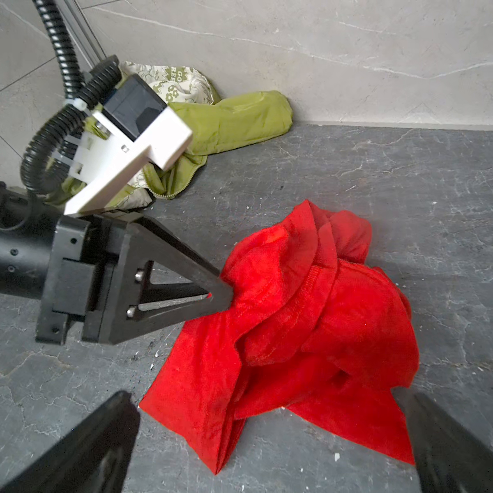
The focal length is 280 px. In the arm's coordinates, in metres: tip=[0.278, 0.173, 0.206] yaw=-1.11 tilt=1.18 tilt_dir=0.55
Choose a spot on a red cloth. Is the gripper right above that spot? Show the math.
Red cloth: pixel (311, 344)
Going straight down, the gripper lands at: (317, 457)
Error right in the picture ≈ 0.010 m (as if seen from straight overhead; perspective puts the point's pixel left of the landing spot)
Error up in the picture ≈ 0.056 m
Picture right, in the arm's axes = (cos(yaw), sin(yaw)) = (cos(-1.11), sin(-1.11)) = (0.445, -0.896)
Picture up, in the arm's axes = (-sin(yaw), cos(yaw)) = (0.896, 0.445)
Move = error right × picture right + error up × picture up = 0.010 × (0.445, -0.896) + 0.056 × (0.896, 0.445) = (0.055, 0.016) m
Goal = tip + move = (0.278, 0.173) + (0.055, 0.016) = (0.333, 0.189) m
Length of the move = √(0.055² + 0.016²) = 0.057 m
Lined up (within 0.02 m)? 0.057 ≥ 0.02, so no
